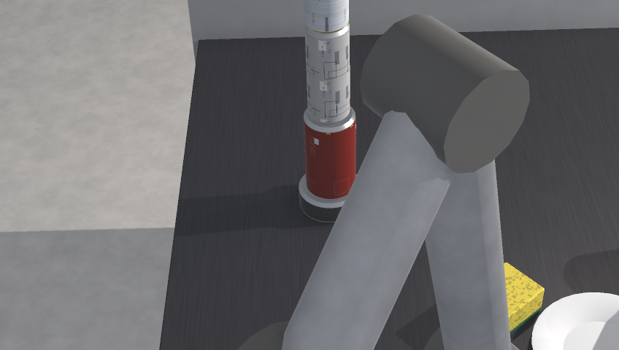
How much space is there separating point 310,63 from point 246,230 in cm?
26.4

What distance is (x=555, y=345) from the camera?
1211mm

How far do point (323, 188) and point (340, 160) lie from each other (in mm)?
52

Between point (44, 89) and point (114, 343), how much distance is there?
96.4 centimetres

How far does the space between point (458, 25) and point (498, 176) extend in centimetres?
36.4

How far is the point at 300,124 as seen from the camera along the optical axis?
61.00 inches

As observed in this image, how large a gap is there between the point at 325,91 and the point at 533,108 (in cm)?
43.9

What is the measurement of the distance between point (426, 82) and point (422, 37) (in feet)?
0.132

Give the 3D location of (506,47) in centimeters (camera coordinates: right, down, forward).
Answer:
(31.9, -20.8, 168.5)

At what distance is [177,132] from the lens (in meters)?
2.719

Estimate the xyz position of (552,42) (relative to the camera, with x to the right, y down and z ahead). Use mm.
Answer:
(395, -216, 1690)

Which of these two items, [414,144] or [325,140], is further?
[325,140]

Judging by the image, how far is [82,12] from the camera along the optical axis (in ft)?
10.403

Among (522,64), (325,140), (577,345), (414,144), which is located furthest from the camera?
(522,64)

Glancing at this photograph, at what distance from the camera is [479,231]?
84.3cm

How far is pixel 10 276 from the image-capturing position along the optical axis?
234.5 centimetres

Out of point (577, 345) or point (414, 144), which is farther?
point (577, 345)

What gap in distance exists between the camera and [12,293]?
230.6cm

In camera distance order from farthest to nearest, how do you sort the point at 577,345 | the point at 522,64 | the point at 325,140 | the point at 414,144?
the point at 522,64, the point at 325,140, the point at 577,345, the point at 414,144

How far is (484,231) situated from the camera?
0.846 meters

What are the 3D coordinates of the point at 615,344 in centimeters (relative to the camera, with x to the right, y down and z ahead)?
(35.8, 19.9, 121.5)

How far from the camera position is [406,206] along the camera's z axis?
738 millimetres
